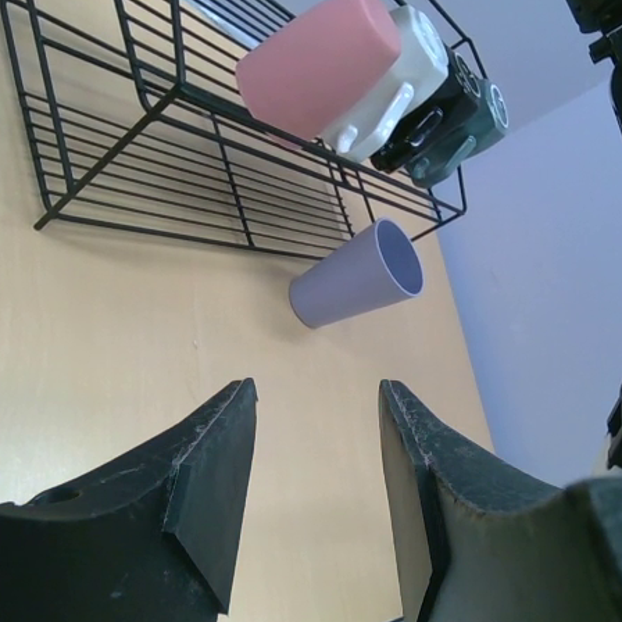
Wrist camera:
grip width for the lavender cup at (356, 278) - 74 mm
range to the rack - 493 mm
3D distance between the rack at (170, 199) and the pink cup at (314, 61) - 198 mm
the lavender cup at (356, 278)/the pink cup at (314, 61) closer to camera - the pink cup
